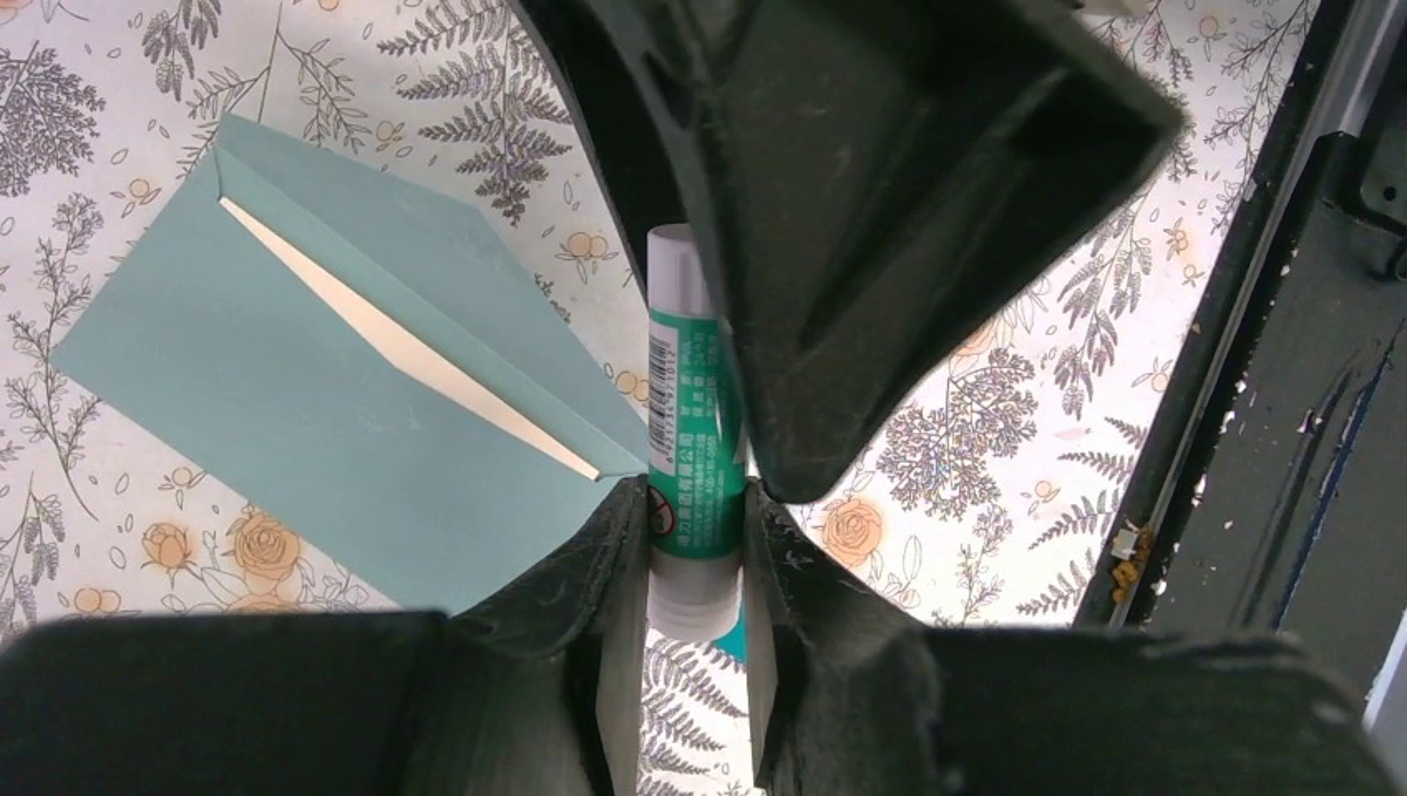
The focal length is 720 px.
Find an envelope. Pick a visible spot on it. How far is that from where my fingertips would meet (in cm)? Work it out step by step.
Where the fingertips would meet: at (696, 495), depth ≈ 14.9 cm
Envelope: at (319, 332), depth ≈ 29.2 cm
Ahead = object depth - fingertip depth = 29.2 - 14.9 = 14.3 cm
Right of the fingertips ≈ -15.7 cm
Down from the fingertips ≈ -4.9 cm
Straight-line distance = √(ahead² + right² + down²) = √(14.3² + (-15.7)² + (-4.9)²) = 21.8 cm
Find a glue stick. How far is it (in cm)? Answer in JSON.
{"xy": [696, 407], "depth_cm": 12.3}
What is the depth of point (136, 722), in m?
0.03
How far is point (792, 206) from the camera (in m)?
0.09
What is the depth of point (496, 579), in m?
0.30
